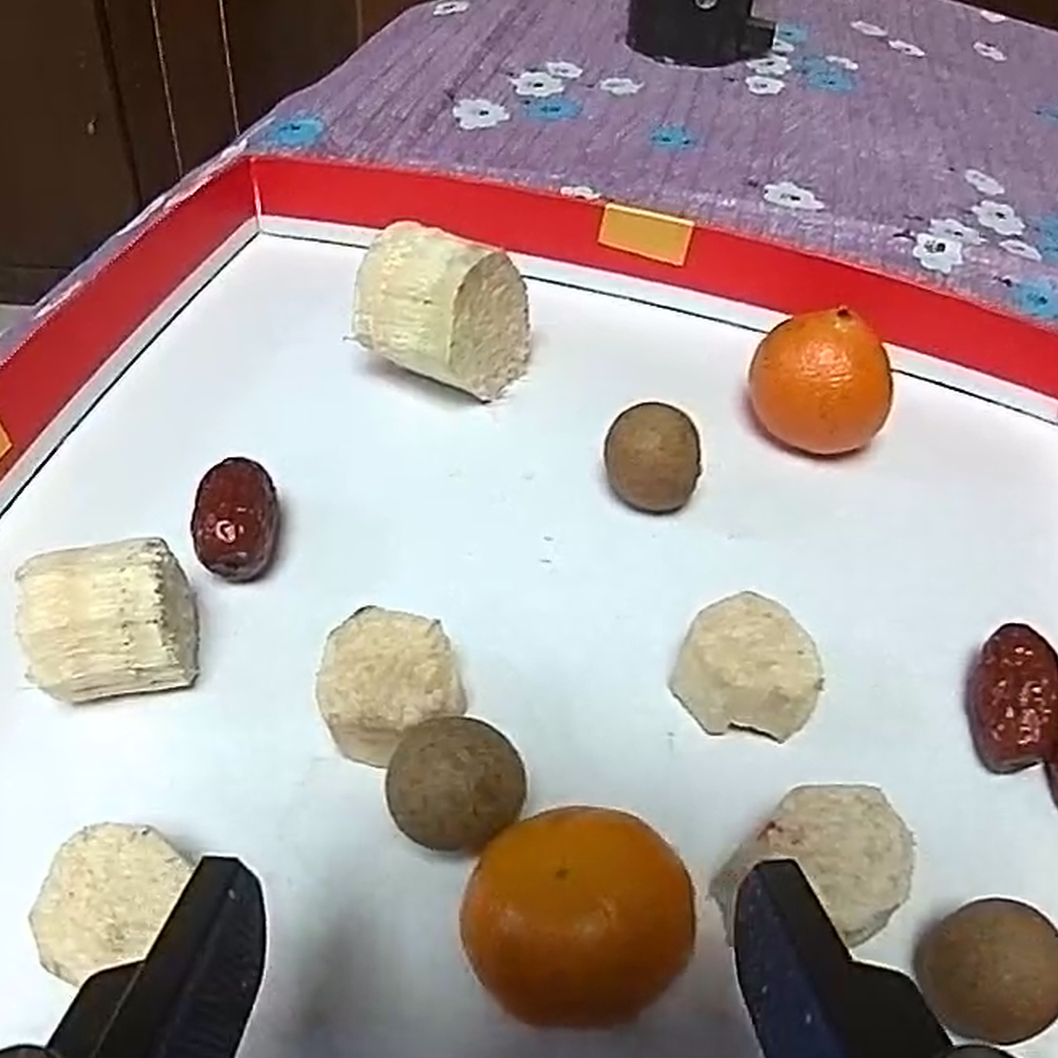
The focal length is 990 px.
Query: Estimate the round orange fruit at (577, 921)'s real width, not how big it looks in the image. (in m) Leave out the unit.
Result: 0.033
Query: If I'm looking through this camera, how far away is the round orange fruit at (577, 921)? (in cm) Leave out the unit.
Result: 13.1
